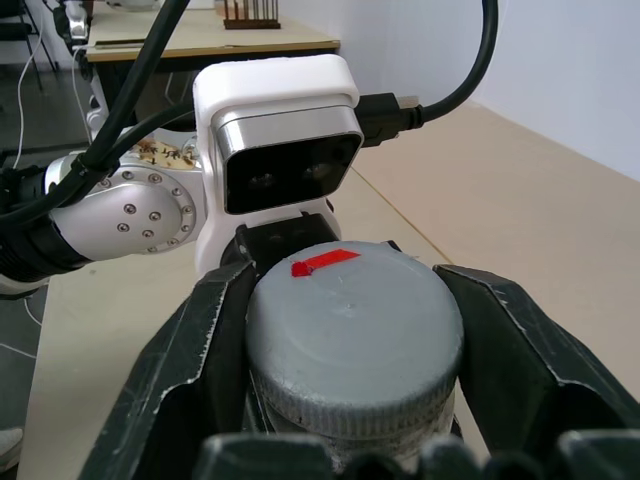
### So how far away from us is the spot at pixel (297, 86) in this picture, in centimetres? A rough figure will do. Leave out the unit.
11

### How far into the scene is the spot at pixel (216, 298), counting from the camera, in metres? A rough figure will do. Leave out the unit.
0.07

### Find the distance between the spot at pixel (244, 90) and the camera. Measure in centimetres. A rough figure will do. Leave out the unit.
11

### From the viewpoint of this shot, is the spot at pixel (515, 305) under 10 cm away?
yes

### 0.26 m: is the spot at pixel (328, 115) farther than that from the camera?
no

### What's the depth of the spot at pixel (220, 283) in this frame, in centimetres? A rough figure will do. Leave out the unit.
8

